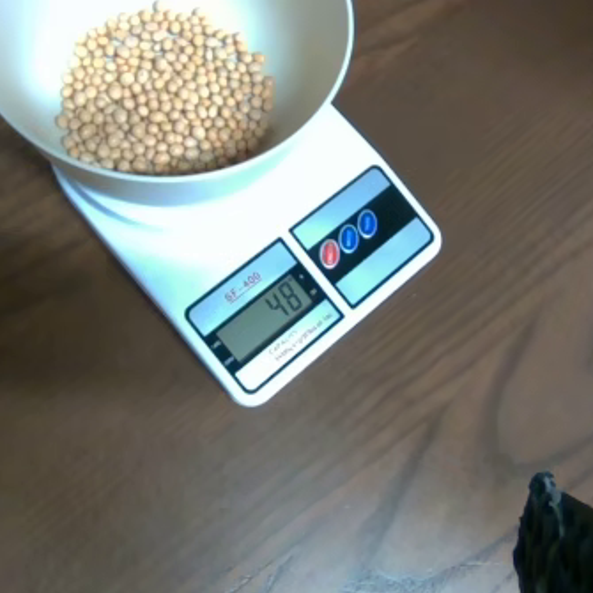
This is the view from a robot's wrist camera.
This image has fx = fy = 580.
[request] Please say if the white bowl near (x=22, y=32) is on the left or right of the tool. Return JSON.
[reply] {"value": "left"}
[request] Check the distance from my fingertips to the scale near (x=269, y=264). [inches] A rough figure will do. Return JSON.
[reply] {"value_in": 9}
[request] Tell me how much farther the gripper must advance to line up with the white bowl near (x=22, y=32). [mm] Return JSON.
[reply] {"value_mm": 230}
